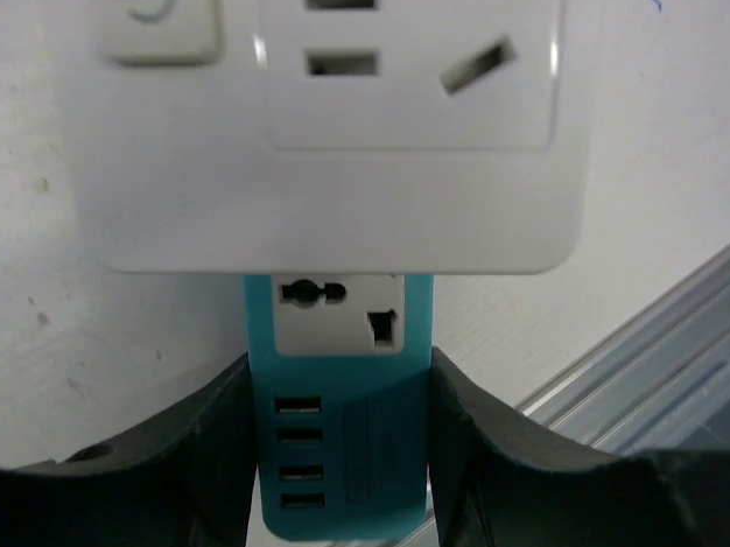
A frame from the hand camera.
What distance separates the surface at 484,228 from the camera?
7.6 centimetres

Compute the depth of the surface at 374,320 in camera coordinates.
11.8 centimetres

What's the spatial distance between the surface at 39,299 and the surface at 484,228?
12.0 centimetres

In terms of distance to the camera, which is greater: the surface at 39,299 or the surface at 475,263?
The surface at 39,299

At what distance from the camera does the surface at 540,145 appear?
7.3 centimetres

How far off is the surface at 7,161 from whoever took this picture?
11.5 centimetres

